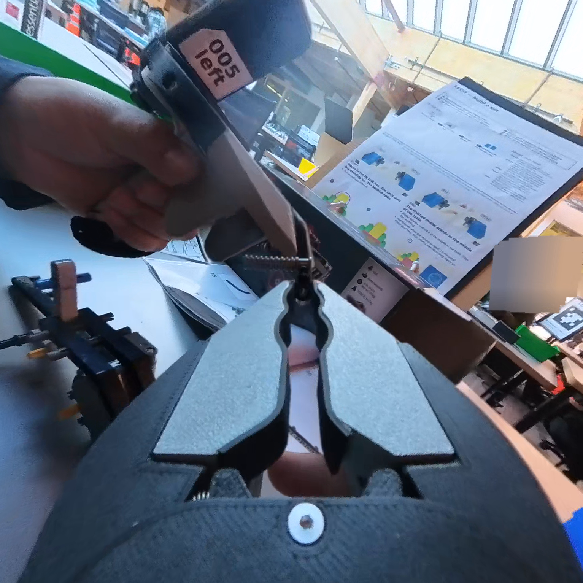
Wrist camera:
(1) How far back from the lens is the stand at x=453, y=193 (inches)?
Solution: 19
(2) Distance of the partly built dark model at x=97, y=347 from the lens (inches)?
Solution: 7
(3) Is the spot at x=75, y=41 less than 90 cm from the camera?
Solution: no
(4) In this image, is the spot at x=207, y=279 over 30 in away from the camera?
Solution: no
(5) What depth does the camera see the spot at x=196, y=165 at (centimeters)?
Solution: 17
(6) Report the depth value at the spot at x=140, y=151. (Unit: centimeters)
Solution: 17
